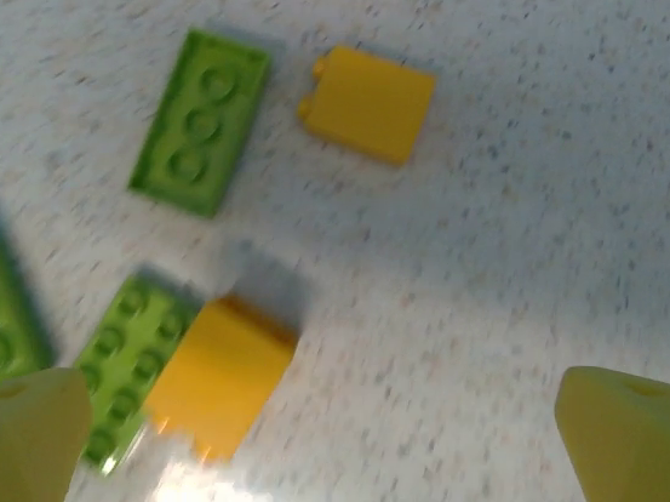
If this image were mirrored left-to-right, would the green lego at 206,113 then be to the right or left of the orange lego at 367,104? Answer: Right
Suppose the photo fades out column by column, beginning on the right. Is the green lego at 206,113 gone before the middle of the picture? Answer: No
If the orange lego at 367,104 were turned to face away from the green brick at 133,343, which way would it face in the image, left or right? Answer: Right
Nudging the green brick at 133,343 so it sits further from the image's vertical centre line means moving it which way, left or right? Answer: Left
